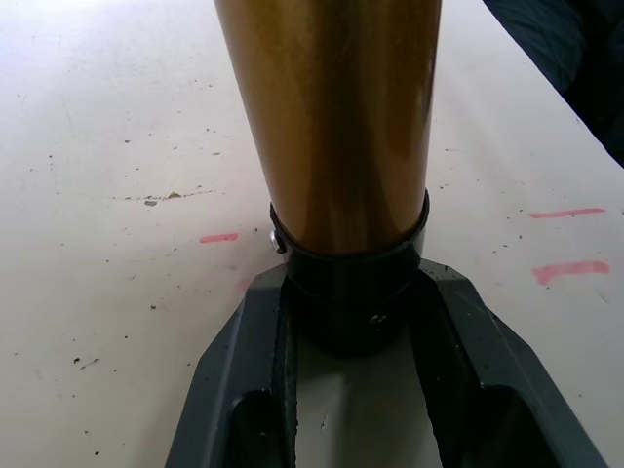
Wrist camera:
- viewer distance to point <74, 65>: 7.7 inches
- estimated depth of point <138, 407>: 3.4 inches
- depth separation point <330, 237> to point <581, 322>: 1.3 inches
- point <341, 292> range from camera: 2.8 inches
